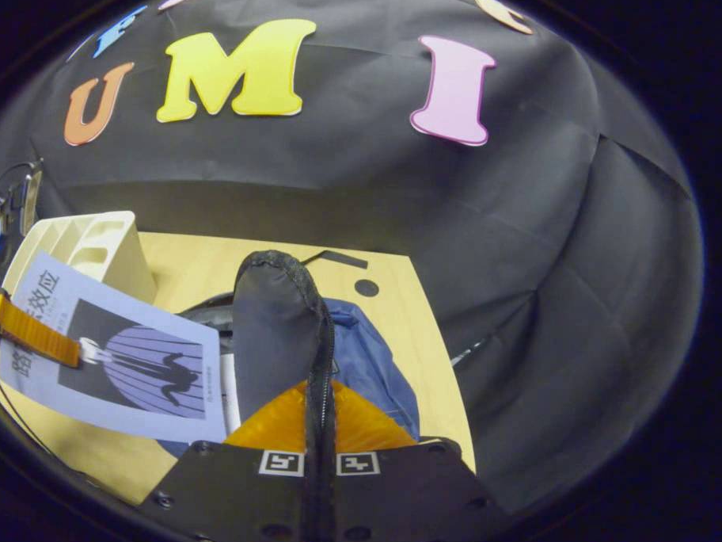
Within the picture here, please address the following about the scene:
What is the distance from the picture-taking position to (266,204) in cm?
57.0

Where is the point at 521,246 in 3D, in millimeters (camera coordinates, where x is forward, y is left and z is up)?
(621, -446, 87)

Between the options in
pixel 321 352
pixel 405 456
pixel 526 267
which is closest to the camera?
pixel 405 456

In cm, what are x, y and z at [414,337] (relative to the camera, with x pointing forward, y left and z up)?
(49.2, -10.9, -14.3)

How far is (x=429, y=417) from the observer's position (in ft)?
1.135

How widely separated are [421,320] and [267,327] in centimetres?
42.6

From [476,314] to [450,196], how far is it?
1.474ft

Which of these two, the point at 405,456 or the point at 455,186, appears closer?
the point at 405,456

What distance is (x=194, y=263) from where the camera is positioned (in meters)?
0.539

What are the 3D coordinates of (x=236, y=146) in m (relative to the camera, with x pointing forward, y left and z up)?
(0.466, 0.255, 0.321)

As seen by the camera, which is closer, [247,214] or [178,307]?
[178,307]

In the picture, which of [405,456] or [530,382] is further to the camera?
[530,382]

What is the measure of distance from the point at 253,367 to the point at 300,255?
20.02 inches

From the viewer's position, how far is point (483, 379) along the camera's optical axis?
0.790 m

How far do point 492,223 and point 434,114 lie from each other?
0.325 metres

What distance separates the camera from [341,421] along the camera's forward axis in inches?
3.68

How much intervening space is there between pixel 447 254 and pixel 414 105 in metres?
0.426

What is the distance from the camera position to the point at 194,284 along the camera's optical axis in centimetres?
48.6

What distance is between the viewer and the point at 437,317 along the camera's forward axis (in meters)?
0.820

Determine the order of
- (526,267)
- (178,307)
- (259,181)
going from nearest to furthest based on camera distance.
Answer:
(178,307)
(259,181)
(526,267)

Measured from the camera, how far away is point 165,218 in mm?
571

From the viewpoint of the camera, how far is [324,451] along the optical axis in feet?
0.232

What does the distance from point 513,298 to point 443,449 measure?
81.1 cm
